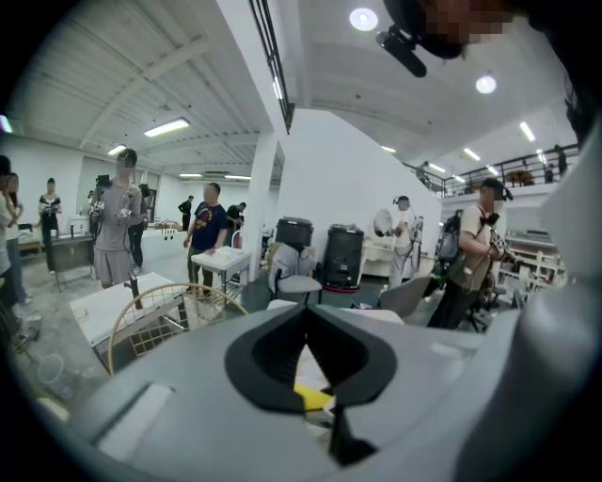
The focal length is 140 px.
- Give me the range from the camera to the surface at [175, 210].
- 457.2 centimeters
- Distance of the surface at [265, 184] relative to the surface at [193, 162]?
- 381.1 centimeters
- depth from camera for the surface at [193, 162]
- 366.0 centimeters
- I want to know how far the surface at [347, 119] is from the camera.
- 511.3 centimeters
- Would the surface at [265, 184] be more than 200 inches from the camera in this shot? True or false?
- False
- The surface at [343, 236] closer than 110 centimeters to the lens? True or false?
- False
